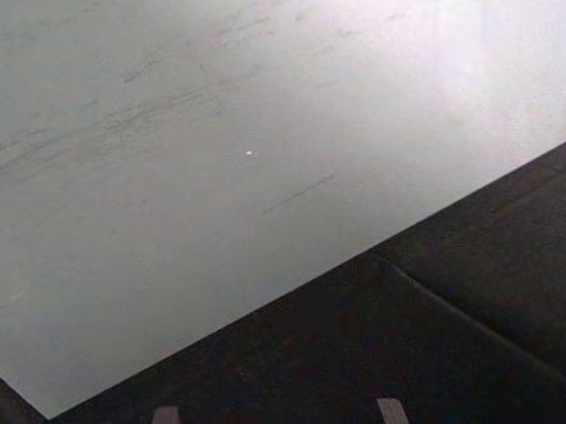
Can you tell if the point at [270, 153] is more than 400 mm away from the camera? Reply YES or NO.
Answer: YES.
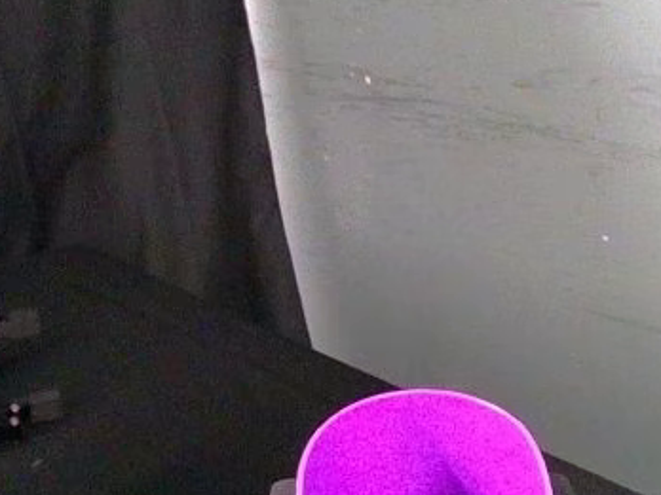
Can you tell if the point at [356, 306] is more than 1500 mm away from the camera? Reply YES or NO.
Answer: NO.
